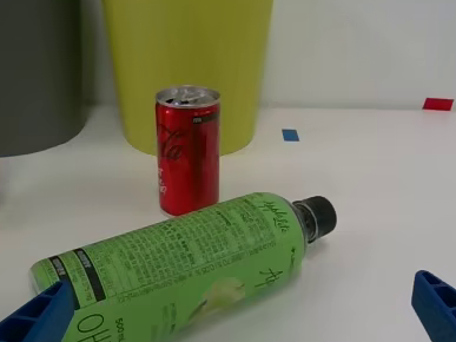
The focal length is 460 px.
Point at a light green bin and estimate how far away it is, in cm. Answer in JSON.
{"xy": [163, 8], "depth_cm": 42.3}
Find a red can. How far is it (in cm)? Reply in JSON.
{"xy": [186, 126], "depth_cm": 35.5}
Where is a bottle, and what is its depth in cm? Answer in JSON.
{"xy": [127, 294], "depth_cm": 23.6}
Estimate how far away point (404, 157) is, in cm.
53.3
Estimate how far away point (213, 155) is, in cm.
38.2
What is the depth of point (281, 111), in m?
0.66
